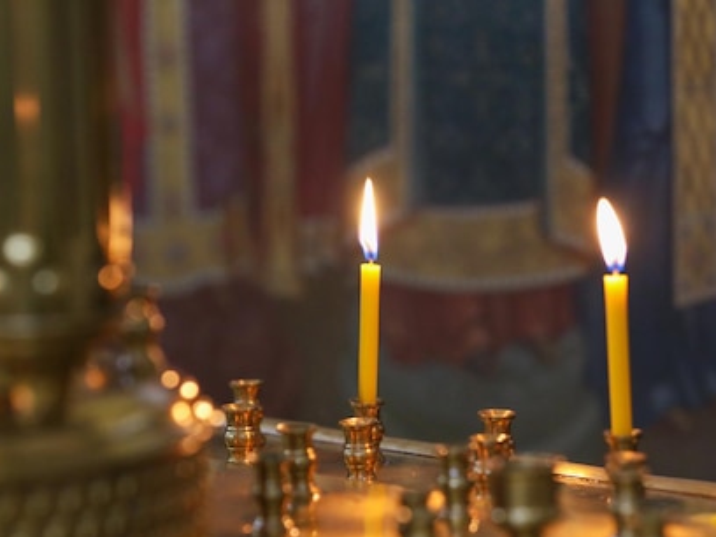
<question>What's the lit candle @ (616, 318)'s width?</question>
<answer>About 0.8 cm</answer>
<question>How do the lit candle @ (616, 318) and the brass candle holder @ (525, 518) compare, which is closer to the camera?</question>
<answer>The brass candle holder</answer>
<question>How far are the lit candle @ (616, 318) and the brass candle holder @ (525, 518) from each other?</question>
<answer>About 22.4 cm</answer>
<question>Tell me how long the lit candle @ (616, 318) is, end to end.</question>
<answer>About 8.6 cm</answer>
